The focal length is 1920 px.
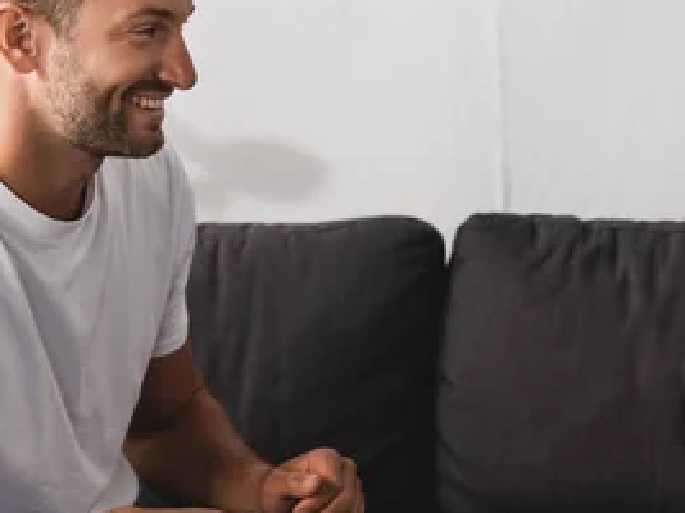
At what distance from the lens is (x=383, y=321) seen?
2.28 m

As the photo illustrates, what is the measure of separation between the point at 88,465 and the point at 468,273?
584mm

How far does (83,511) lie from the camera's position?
75.0 inches

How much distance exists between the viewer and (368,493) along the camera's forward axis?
2265 millimetres

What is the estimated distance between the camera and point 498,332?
7.35 feet

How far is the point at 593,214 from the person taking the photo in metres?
2.55

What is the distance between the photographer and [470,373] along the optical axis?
2242 millimetres

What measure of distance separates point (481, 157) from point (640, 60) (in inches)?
9.7

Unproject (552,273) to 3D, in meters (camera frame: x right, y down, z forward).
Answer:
(0.25, 0.02, 2.26)

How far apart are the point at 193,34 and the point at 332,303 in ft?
1.57

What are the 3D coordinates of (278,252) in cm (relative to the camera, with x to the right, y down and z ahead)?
(-8, 0, 232)

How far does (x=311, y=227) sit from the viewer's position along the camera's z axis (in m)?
2.35

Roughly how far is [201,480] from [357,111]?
0.70 m

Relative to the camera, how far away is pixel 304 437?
89.0 inches

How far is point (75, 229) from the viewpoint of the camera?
1.85 metres

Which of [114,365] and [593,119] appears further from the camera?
[593,119]

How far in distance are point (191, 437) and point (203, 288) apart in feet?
0.94

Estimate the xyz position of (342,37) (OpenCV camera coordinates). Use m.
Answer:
(0.00, -0.29, 2.54)

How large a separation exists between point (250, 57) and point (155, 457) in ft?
2.23

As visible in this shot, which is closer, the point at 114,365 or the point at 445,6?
the point at 114,365
